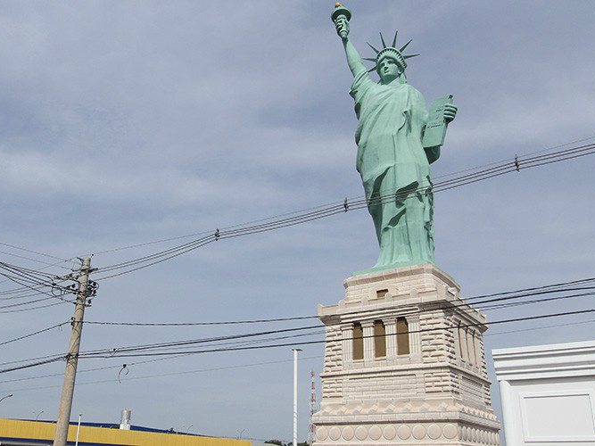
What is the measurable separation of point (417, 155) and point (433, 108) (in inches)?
157

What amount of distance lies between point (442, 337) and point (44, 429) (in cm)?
3839

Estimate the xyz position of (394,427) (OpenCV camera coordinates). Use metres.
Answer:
(4.43, 9.35, 28.62)

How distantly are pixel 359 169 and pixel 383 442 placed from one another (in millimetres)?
14978

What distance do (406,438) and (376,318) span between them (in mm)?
6031

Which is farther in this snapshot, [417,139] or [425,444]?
[417,139]

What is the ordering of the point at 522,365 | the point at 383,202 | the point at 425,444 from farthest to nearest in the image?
1. the point at 383,202
2. the point at 425,444
3. the point at 522,365

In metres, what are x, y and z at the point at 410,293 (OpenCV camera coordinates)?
(5.57, 3.45, 30.91)

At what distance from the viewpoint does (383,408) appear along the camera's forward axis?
29368 millimetres

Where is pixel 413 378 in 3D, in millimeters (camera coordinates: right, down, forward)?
(5429, 7300, 29433)

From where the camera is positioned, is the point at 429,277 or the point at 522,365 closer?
the point at 522,365

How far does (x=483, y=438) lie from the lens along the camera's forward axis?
100ft

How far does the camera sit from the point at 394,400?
96.7 feet

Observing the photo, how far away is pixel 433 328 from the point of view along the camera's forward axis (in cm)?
2804

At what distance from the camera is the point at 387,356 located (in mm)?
30606

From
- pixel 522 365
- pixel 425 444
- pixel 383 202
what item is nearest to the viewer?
pixel 522 365

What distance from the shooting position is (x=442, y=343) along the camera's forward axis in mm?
29414

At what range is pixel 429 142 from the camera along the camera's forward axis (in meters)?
35.7

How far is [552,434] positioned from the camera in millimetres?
19437

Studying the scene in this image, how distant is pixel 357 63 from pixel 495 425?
22110mm

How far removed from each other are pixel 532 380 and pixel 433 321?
10018 millimetres

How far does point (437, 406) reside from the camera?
1102 inches

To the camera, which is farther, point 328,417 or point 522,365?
point 328,417
